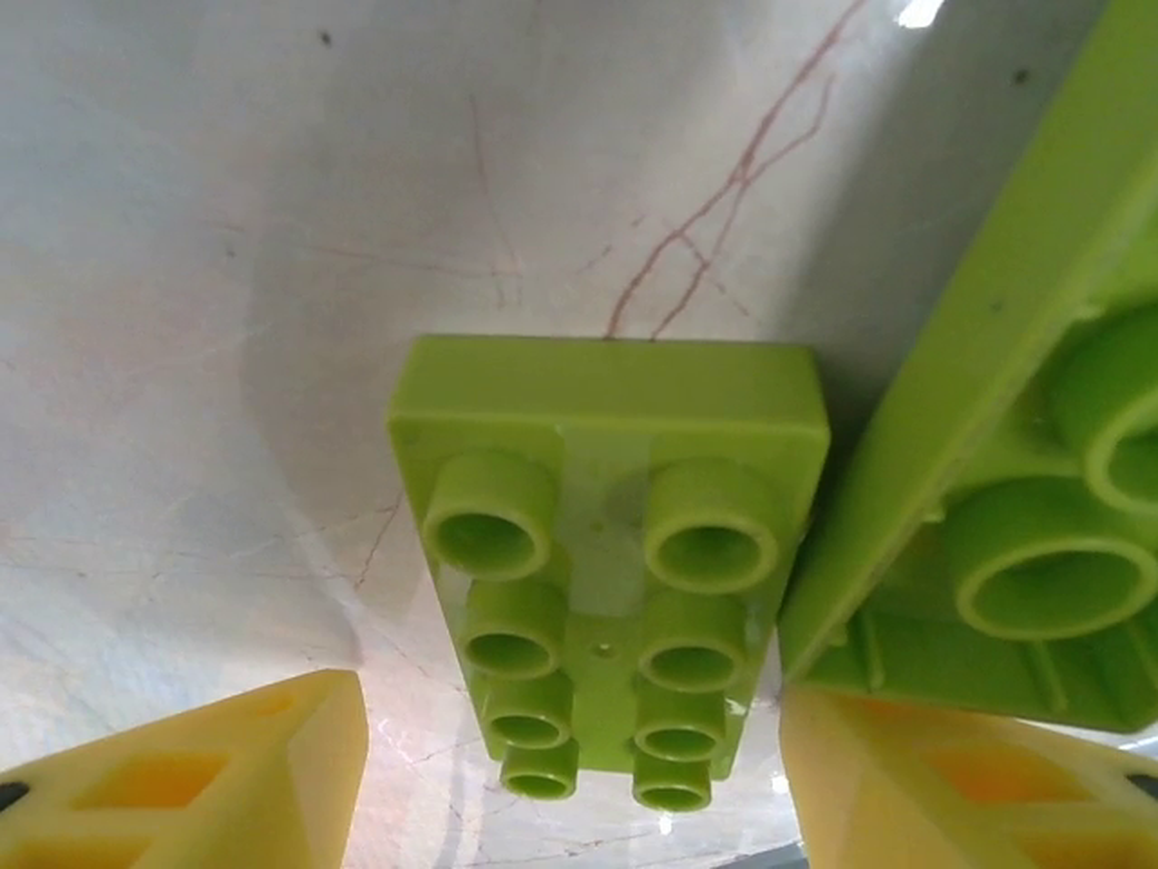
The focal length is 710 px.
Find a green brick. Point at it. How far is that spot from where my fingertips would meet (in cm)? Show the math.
Where the fingertips would meet: pixel (574, 705), depth: about 9.3 cm
Green brick: pixel (608, 493), depth: about 5.2 cm
Ahead = object depth - fingertip depth = 5.2 - 9.3 = -4.1 cm
Right of the fingertips: about 0.2 cm
Down from the fingertips: about -3.1 cm
Distance = sqrt(ahead^2 + right^2 + down^2) = sqrt((-4.1)^2 + 0.2^2 + (-3.1)^2) = 5.1 cm
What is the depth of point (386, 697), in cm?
10.6
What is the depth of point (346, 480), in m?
0.07
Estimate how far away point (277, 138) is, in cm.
4.6
